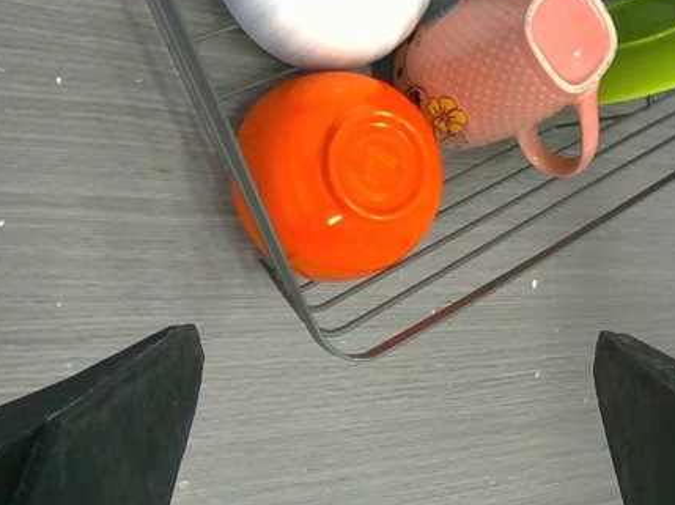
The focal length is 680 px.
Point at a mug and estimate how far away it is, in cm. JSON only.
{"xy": [507, 58], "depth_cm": 30.9}
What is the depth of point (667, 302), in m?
0.525
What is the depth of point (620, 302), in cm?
50.1
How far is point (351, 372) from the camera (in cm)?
40.0
